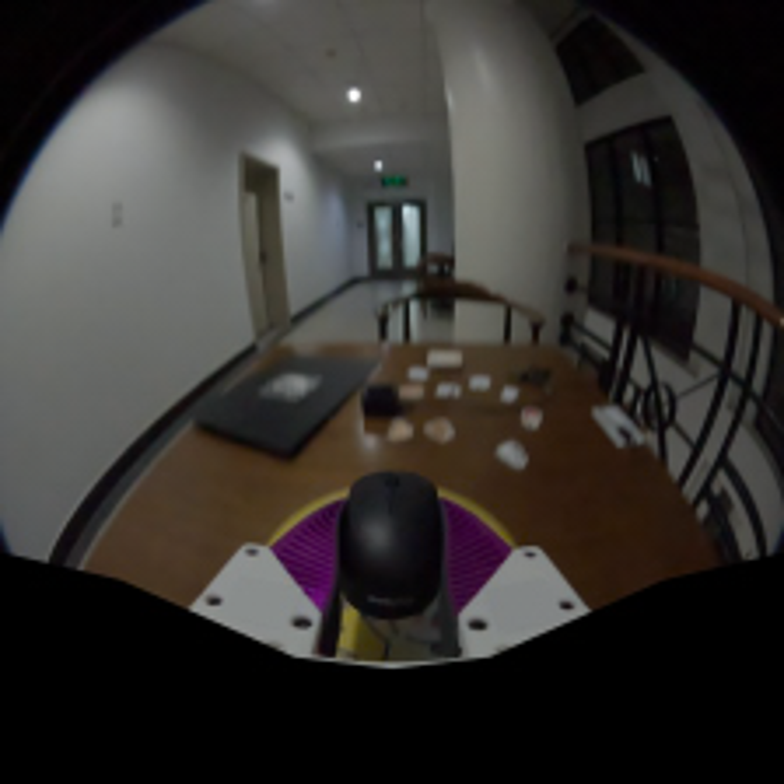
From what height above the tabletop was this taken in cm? The camera is at 23.1 cm.
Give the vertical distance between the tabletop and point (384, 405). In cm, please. Its height is 2.0 cm.
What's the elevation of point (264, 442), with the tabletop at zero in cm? Its height is 1.5 cm.
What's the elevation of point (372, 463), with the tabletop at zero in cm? It's 0.0 cm up.
